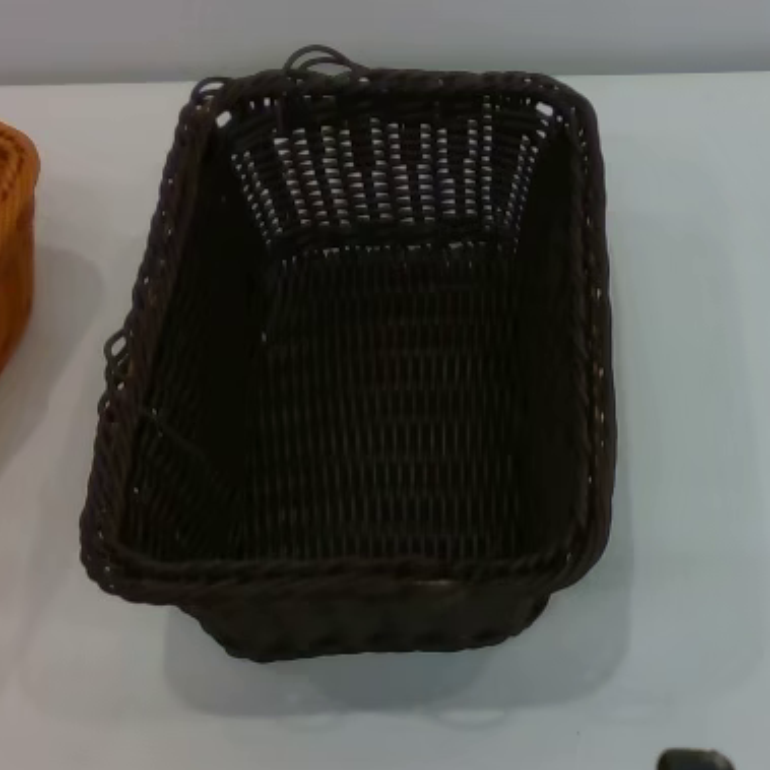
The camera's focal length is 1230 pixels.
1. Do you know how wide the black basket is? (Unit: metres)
0.203 meters
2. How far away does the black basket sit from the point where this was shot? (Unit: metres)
0.611 meters
